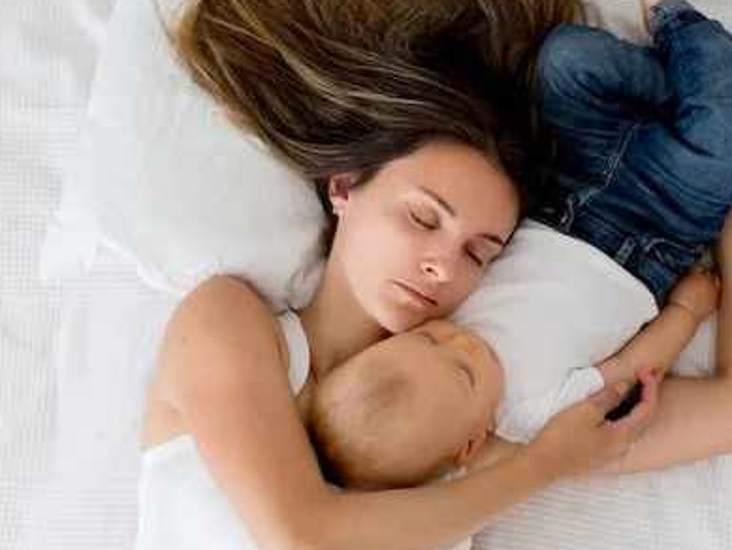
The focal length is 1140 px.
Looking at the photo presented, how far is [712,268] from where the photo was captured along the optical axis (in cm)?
165

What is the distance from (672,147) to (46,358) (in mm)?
955

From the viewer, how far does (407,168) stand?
1483mm

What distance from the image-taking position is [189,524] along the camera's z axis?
1.44 metres

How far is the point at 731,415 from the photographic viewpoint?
5.02 ft

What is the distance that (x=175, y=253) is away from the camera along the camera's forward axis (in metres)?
1.53

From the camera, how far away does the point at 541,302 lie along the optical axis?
5.02 feet

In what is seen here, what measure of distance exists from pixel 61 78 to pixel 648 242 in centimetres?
93

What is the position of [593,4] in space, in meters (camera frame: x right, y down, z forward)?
(0.34, -0.41, 1.71)

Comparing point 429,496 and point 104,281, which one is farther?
point 104,281

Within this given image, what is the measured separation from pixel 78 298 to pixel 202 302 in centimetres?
31

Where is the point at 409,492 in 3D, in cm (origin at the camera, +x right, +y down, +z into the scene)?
(5, 26, 137)

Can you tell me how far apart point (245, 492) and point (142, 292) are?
429 millimetres

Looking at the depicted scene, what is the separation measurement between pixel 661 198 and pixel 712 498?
42 centimetres

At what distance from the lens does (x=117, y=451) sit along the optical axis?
1.64 metres

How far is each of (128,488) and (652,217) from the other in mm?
830

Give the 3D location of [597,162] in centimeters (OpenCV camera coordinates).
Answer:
(32, -16, 159)

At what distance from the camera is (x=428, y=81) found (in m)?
1.52

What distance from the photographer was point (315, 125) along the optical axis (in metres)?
1.58
